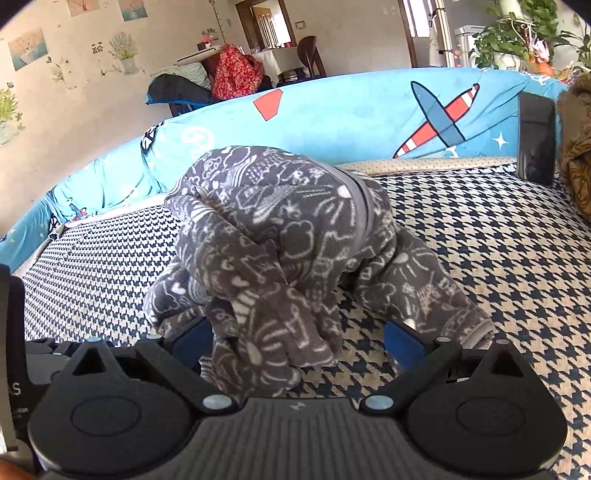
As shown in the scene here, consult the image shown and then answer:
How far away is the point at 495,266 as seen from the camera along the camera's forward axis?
22.7 cm

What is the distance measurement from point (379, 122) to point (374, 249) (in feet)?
0.984

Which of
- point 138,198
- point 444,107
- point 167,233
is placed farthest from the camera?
point 138,198

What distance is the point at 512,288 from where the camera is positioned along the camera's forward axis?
20.2 cm

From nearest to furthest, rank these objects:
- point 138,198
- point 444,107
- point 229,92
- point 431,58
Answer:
point 444,107 → point 138,198 → point 229,92 → point 431,58

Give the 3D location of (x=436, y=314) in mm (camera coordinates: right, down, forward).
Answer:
(116, 49, 206)

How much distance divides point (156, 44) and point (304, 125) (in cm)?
256.2

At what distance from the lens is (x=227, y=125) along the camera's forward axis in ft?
1.595

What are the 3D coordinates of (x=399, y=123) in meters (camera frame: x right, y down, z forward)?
(0.169, -0.221, 0.397)

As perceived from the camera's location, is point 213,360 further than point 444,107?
No

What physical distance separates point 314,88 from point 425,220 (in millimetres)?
301

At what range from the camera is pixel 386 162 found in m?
0.415

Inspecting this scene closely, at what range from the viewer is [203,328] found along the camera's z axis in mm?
115

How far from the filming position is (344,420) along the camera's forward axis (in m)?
0.050

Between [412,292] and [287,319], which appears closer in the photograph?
[287,319]

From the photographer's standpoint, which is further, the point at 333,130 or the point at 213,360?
the point at 333,130

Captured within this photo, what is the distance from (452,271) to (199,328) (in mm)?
237

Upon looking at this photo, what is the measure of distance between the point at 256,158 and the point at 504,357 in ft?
0.903

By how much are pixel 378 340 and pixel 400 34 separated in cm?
432.2

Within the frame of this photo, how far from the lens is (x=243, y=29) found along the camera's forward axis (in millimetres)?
3104

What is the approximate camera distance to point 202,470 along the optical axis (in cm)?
3.5

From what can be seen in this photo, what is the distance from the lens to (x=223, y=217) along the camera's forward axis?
0.226m

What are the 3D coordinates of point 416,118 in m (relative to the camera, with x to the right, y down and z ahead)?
(0.196, -0.228, 0.384)
